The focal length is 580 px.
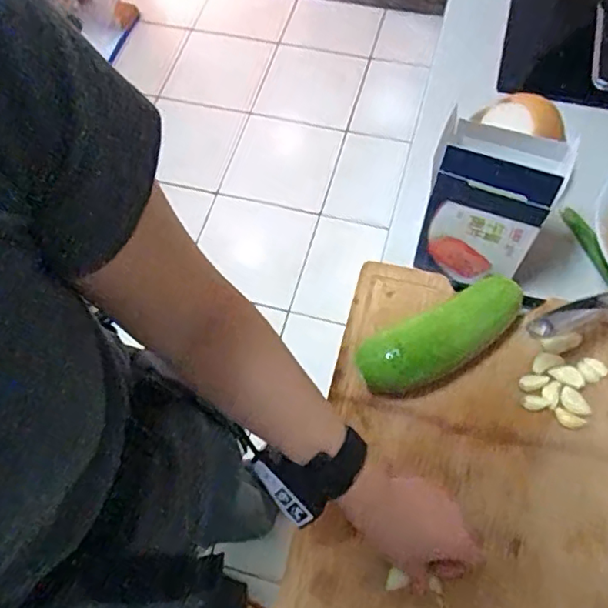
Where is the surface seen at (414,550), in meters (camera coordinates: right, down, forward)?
(0.089, 0.199, 0.468)

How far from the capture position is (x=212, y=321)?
0.41m

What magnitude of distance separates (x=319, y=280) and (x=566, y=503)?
4.066ft

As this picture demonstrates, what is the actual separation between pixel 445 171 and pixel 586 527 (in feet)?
1.16

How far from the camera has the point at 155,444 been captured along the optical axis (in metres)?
0.45

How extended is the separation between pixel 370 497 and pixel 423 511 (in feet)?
0.18

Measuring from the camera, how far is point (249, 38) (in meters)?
2.27

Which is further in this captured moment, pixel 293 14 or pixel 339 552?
pixel 293 14

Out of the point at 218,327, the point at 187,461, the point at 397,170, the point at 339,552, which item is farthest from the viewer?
the point at 397,170

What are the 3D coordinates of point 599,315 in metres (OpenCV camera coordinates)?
(0.320, 0.012, 0.627)

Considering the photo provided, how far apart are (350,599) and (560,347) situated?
1.063 feet

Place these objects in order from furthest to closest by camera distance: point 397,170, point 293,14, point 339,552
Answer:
point 293,14 > point 397,170 > point 339,552

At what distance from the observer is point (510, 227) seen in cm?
56.4

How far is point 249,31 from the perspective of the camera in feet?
7.50

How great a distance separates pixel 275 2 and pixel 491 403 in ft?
6.89

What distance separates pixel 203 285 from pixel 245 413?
109mm

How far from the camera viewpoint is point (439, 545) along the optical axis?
473 mm

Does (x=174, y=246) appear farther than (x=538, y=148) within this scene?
No

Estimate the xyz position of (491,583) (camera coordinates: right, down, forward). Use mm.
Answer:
(168, 250, 519)

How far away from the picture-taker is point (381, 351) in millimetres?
565

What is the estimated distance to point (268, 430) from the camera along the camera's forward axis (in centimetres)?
44.4

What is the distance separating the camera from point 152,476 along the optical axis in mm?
444

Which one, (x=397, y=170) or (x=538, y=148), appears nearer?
(x=538, y=148)
